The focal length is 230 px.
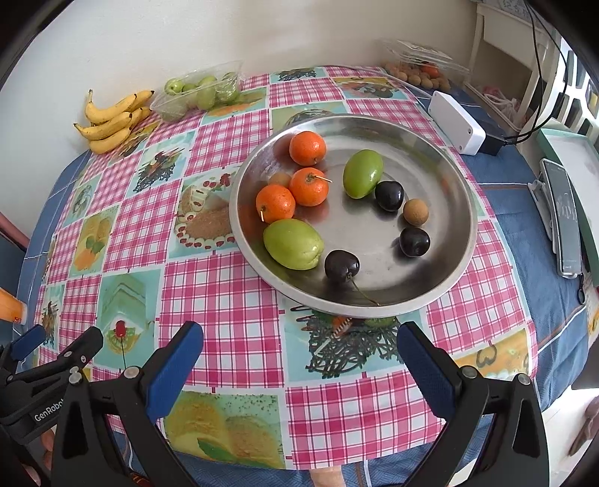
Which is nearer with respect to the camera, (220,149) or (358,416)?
(358,416)

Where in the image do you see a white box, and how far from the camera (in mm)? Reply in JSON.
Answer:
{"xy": [455, 122], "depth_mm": 227}

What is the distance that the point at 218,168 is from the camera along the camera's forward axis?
0.879 ft

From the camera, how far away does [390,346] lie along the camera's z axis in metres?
0.162

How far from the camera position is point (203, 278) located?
20.8cm

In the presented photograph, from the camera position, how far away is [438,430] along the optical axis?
0.121 meters

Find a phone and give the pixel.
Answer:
[563,221]

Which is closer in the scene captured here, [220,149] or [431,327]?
[431,327]

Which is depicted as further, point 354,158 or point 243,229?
point 354,158

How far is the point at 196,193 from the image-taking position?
0.255 meters

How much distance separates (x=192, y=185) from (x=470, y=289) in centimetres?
33.4

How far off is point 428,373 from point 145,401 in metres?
0.102

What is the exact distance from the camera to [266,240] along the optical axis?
18.6cm

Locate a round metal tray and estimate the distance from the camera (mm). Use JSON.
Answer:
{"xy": [446, 161], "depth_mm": 194}

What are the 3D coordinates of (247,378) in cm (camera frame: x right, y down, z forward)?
(-4.1, 9.7, 16.4)

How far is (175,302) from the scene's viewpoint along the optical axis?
20.0cm

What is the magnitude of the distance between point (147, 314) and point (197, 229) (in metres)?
0.108

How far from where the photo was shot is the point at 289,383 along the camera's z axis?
0.159 metres

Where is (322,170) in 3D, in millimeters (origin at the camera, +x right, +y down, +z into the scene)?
(27, -98, 244)

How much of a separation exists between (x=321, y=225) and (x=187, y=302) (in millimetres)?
149
